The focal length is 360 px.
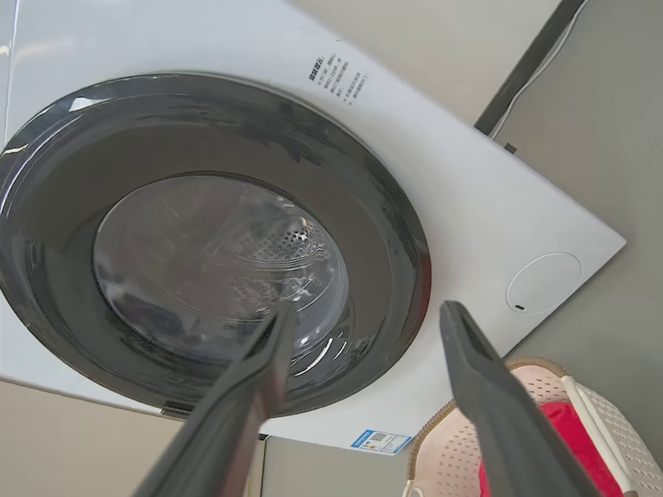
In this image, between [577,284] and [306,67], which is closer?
[306,67]

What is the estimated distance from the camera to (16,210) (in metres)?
0.39

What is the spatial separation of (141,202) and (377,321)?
31.9cm

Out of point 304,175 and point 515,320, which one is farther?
point 515,320

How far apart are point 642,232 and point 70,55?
2.543ft

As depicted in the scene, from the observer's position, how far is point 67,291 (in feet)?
1.50

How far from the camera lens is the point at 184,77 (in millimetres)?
350

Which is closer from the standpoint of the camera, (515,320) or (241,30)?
(241,30)

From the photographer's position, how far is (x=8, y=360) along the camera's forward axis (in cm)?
55.8

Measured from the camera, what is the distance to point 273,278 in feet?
1.71

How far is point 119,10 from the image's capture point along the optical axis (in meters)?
0.35

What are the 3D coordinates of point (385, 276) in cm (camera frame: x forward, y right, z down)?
(44.1, 6.9, 3.5)

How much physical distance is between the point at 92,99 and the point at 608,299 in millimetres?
711

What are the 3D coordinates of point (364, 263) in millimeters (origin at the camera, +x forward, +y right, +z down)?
(438, 41, 19)

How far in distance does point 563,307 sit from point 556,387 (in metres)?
0.23

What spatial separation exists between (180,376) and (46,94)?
39.1 centimetres

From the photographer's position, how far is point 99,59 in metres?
0.37

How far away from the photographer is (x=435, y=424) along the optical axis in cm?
49.7

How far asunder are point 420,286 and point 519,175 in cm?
18.2

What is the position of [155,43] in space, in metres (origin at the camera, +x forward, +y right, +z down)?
(0.359, -0.163, -0.191)

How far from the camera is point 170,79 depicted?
1.146ft
